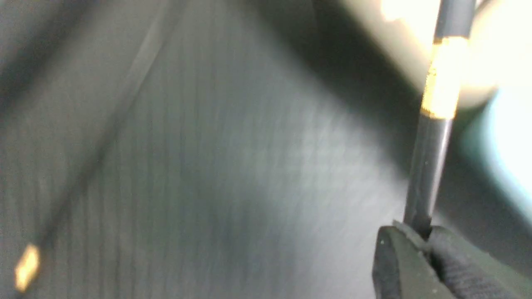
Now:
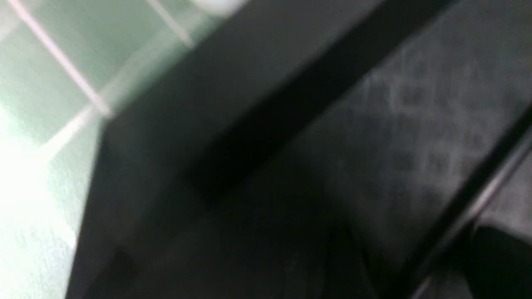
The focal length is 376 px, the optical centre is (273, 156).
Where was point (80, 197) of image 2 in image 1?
out of view
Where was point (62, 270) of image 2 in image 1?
out of view
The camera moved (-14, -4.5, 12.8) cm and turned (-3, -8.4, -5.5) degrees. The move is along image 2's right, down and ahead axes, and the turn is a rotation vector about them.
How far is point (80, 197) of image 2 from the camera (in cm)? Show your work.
Match in image 1: out of view, so can't triangulate
Depth ≈ 14.7 cm
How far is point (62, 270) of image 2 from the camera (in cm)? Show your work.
Match in image 1: out of view, so can't triangulate
Depth ≈ 14.7 cm
